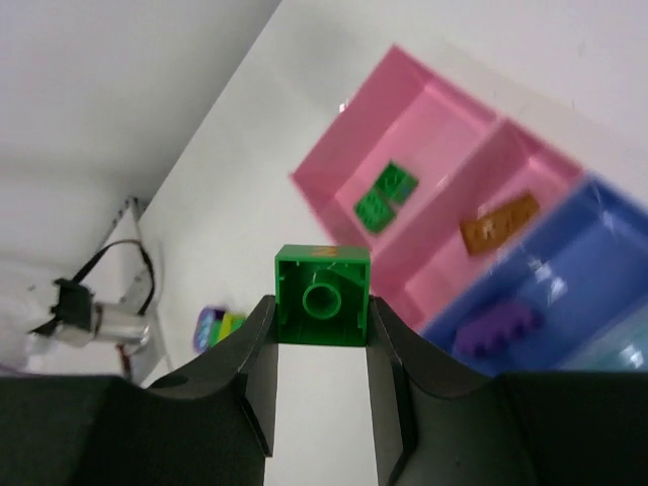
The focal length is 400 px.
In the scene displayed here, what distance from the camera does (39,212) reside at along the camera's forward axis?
838mm

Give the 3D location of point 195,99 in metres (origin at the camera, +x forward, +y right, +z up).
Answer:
(0.819, -0.280, 0.306)

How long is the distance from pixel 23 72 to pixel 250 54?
381 millimetres

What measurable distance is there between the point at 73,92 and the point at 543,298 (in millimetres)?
820

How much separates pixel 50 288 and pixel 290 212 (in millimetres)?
374

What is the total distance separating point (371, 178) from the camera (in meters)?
0.442

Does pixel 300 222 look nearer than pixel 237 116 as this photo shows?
Yes

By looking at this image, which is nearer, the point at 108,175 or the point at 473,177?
the point at 473,177

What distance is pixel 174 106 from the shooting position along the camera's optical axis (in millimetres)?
811

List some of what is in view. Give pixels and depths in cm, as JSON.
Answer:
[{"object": "green brick", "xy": [323, 289], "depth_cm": 14.2}]

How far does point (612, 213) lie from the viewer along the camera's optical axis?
10.85 inches

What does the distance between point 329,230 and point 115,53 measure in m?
0.606

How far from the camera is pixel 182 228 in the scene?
701 mm

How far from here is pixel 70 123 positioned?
0.748m

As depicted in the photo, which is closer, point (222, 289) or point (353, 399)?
point (353, 399)

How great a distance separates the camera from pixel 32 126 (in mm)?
724

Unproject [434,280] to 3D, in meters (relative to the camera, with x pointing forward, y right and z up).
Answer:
(0.362, 0.094, -0.030)

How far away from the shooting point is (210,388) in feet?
0.220
